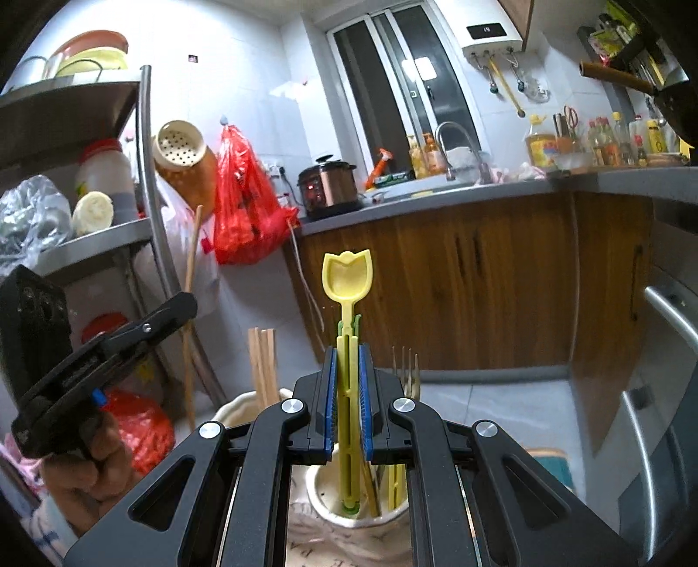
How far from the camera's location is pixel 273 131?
3.991ft

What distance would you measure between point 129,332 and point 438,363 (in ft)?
3.65

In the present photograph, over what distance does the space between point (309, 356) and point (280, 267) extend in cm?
47.6

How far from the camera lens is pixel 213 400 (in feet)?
1.64

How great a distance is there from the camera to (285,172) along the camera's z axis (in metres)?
1.28

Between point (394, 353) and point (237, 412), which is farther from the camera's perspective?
point (394, 353)

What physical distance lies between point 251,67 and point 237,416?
5.482 feet

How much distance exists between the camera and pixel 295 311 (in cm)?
129.4

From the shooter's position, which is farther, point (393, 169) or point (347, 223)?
point (393, 169)

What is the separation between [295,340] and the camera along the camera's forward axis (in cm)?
127.1

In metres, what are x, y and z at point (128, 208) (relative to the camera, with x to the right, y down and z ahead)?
(-0.529, -0.192, 0.461)

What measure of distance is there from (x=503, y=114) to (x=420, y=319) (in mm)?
1158

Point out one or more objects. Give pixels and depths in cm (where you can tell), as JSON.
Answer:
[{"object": "metal fork", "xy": [406, 371]}, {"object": "metal shelf rack", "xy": [87, 244]}, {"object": "yellow plastic spoon", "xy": [348, 279], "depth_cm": 13.3}]

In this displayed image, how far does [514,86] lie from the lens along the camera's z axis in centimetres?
90.3

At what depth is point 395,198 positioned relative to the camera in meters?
1.32

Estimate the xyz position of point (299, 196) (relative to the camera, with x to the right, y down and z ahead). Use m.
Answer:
(-0.261, -0.481, 1.331)

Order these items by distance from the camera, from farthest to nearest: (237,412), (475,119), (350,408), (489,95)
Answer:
(475,119) > (489,95) > (237,412) > (350,408)

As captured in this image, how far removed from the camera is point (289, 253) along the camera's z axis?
1227mm
